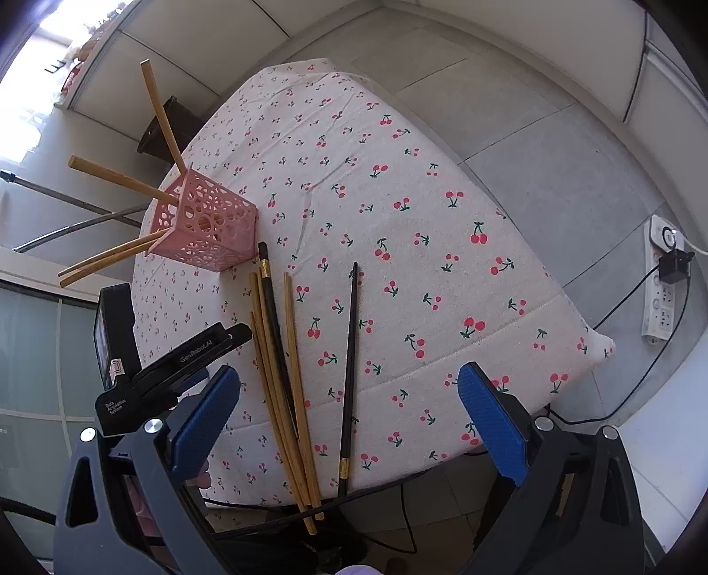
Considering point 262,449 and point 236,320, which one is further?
point 236,320

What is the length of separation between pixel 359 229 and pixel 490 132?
44.5cm

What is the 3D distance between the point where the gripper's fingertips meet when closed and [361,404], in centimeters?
8.6

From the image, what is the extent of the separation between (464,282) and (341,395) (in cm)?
12.8

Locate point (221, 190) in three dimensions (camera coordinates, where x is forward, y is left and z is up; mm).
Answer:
(250, 134, 106)

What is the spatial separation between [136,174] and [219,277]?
0.98 metres

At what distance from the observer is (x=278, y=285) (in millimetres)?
258

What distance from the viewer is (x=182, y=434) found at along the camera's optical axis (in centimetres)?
6.2

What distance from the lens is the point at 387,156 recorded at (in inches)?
8.93

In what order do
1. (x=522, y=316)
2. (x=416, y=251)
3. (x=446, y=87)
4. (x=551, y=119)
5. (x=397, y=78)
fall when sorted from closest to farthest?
(x=522, y=316) < (x=416, y=251) < (x=551, y=119) < (x=446, y=87) < (x=397, y=78)

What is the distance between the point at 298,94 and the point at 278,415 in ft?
1.35

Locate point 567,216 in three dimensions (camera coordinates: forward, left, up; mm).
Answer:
(349, -380, 131)

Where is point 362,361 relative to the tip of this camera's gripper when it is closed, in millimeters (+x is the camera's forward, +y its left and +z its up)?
(76, -9, -17)

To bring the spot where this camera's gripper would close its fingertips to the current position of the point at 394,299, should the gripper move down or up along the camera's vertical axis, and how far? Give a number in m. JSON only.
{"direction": "up", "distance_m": 0.031}

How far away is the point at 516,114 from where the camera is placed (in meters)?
0.41

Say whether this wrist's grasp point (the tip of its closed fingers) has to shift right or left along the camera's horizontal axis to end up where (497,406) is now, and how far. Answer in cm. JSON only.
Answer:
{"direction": "right", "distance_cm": 4.8}

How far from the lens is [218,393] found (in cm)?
8.9

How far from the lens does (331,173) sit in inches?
9.98

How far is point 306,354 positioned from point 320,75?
0.38m

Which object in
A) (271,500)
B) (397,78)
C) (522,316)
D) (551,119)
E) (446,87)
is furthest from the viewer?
(397,78)

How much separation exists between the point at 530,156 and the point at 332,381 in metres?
0.53

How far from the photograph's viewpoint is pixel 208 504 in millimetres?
261

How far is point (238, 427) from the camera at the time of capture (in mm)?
254

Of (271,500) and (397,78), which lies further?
(397,78)

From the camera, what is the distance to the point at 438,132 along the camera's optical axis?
49.0cm

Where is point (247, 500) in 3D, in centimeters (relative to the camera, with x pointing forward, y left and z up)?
(23.5, 12.0, -24.6)

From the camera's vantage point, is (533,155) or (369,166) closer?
(369,166)
